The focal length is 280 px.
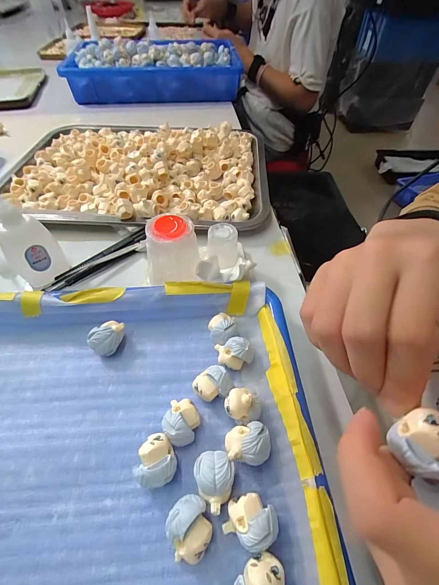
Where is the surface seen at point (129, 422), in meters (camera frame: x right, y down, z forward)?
(-0.063, 0.091, 0.198)

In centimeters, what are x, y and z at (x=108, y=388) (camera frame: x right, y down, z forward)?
(-8.4, 7.3, 21.2)

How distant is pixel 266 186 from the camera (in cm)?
36.6

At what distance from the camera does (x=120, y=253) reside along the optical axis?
302 mm

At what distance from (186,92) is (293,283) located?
536mm

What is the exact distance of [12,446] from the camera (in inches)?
7.25

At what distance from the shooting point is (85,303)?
0.23 m

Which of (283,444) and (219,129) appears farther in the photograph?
(219,129)

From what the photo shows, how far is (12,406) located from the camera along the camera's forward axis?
202 millimetres

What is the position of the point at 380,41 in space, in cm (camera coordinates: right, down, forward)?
(107.8, -168.0, 188.4)

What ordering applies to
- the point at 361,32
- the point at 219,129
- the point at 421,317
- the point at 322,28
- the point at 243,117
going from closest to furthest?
1. the point at 421,317
2. the point at 219,129
3. the point at 322,28
4. the point at 243,117
5. the point at 361,32

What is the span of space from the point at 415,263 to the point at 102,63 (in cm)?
71.4

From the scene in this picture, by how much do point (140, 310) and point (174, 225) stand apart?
79 mm

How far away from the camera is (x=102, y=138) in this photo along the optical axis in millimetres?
461

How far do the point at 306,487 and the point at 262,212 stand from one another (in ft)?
0.88

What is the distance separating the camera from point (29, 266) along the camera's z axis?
262 mm

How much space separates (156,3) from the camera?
140.2 centimetres

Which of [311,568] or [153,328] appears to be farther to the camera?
[153,328]

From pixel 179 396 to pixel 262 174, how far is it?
0.30 metres

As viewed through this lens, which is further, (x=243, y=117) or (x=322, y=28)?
(x=243, y=117)

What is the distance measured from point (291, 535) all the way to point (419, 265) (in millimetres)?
154

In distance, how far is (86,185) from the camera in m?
0.36

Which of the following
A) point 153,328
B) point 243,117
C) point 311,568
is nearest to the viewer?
point 311,568
